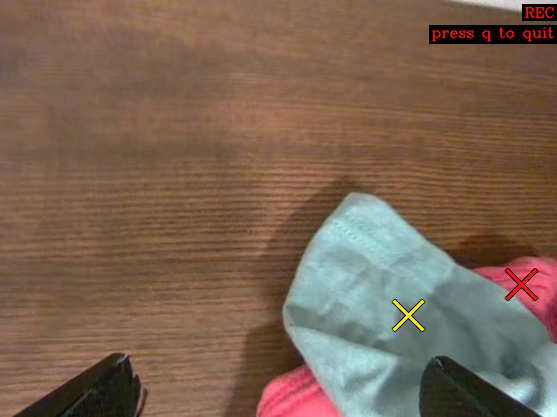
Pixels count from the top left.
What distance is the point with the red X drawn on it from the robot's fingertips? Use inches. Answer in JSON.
{"value_in": 5.4}

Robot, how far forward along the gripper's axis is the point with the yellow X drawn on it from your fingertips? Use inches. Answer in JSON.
{"value_in": 2.5}

